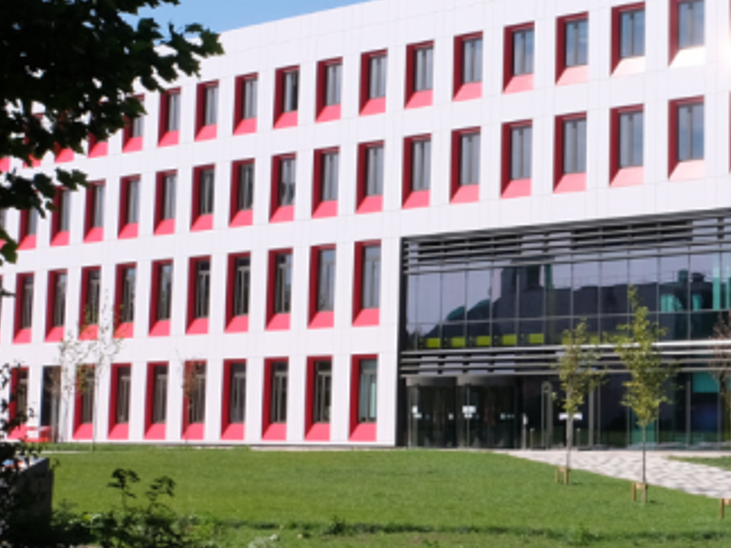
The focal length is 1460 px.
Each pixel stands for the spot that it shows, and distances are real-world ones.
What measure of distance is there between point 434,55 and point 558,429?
511 inches

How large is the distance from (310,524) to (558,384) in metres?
24.9

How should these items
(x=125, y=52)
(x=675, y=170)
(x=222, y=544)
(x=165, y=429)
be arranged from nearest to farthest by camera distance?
(x=125, y=52) < (x=222, y=544) < (x=675, y=170) < (x=165, y=429)

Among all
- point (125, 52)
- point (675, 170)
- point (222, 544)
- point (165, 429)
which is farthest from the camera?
point (165, 429)

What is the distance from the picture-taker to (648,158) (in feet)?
136

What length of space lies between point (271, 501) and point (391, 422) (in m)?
25.1

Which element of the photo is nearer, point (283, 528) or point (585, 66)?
point (283, 528)

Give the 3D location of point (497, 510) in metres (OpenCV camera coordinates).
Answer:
(1.93, 3.51, 21.63)

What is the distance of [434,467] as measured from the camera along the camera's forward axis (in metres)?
32.8

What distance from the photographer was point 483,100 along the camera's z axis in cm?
4605

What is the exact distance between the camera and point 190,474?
30.7 m

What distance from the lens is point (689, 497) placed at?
2512 centimetres

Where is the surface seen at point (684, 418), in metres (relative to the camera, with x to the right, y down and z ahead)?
(8.95, 4.12, 40.57)

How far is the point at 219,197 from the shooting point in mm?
53928

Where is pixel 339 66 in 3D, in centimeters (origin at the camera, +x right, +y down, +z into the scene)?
(-81, -709, 5114)

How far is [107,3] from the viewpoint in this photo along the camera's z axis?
9484 millimetres

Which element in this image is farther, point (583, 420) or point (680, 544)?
point (583, 420)

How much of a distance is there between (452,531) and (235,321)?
1363 inches

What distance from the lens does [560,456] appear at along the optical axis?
128 feet

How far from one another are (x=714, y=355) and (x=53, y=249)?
1215 inches

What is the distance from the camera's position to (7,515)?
10323 millimetres

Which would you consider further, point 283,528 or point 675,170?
point 675,170

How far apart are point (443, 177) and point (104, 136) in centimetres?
3736
